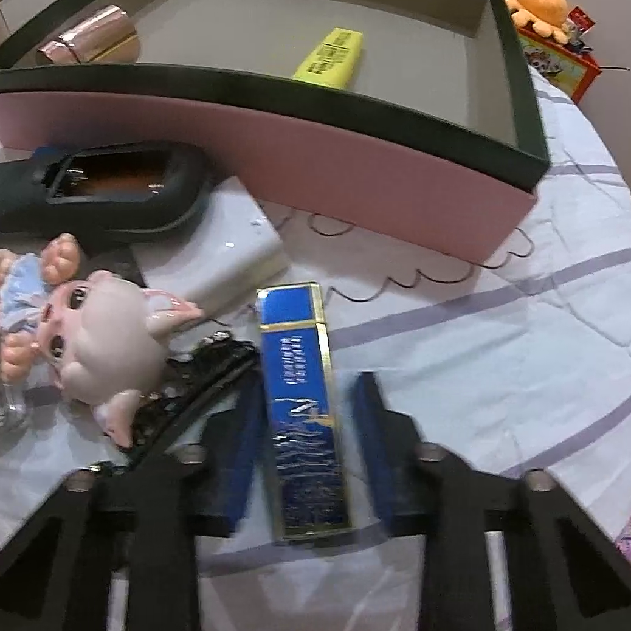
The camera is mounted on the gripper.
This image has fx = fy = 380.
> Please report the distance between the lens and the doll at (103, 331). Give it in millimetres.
89 mm.
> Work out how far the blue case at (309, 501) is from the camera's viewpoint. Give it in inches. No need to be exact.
4 in.
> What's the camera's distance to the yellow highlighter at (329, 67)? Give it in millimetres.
166 mm.
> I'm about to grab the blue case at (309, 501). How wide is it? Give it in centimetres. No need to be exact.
2 cm.
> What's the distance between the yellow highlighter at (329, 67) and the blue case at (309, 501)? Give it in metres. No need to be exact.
0.19 m.
